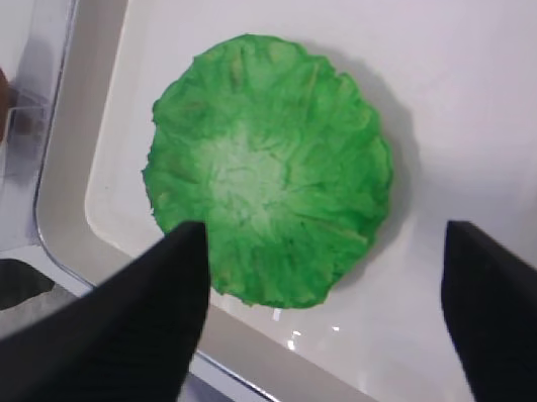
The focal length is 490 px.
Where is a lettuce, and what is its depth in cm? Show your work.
Location: (268, 169)
Endpoints: (173, 83), (364, 257)
Size in pixels = sqrt((364 - 173)^2 + (257 - 83)^2) = 258 px
Physical size: about 11.2 cm
Depth = focal length * physical size / size in pixels = 490 * 11.2 / 258 = 21.3 cm
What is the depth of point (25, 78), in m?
0.302
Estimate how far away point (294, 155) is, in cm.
19.9
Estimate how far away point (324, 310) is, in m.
0.239
